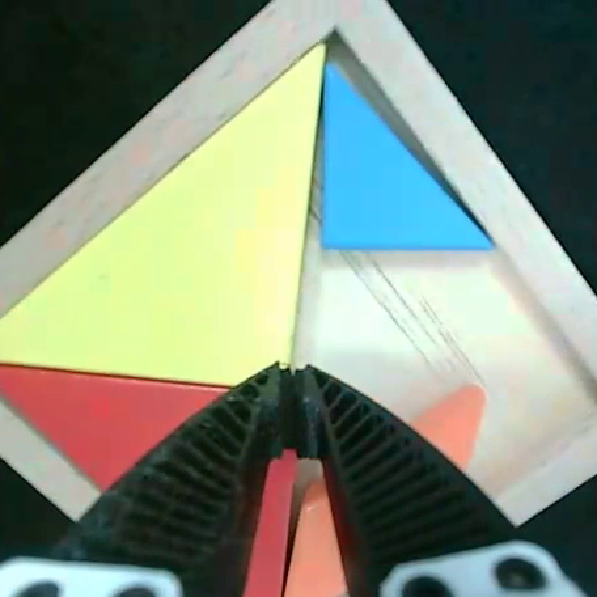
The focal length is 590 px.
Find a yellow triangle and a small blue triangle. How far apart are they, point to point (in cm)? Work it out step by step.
Yellow triangle: at (181, 293), depth ≈ 12.9 cm
Small blue triangle: at (382, 199), depth ≈ 12.4 cm
Gap in the image plane ≈ 4.7 cm
Depth gap = 12.9 − 12.4 = 0.5 cm
Straight-line distance = √(gap in the image plane² + depth gap²) = √(4.7² + 0.5²) = 4.7 cm
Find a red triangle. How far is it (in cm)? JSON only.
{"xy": [102, 419], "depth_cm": 13.5}
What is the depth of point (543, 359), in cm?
13.8
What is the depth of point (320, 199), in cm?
12.8
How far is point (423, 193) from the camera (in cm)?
12.4
